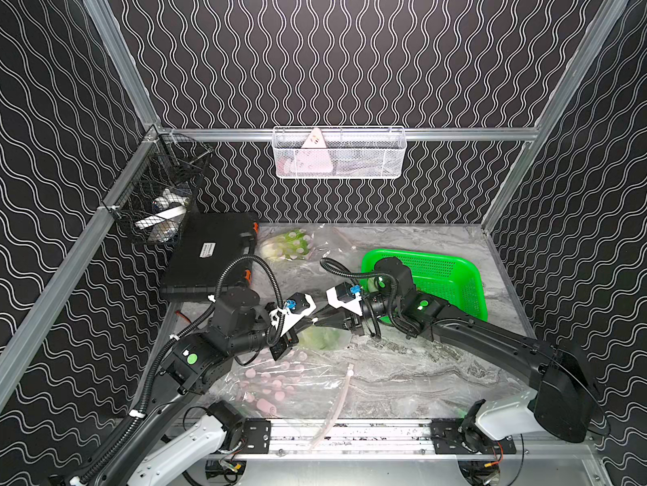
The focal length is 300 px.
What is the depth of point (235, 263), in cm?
48.8
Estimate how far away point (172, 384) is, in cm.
44.7
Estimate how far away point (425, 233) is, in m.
1.203
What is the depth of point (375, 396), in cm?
82.7
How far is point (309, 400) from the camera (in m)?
0.816
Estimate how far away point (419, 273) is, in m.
1.047
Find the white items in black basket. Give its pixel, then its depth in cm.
(169, 209), 76.5 cm
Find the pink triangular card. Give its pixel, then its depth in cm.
(314, 156), 88.2 cm
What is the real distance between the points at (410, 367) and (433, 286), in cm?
30.8
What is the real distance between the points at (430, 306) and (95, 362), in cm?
77.0
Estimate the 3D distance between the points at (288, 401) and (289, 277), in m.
0.410
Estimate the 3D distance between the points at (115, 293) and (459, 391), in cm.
95.4
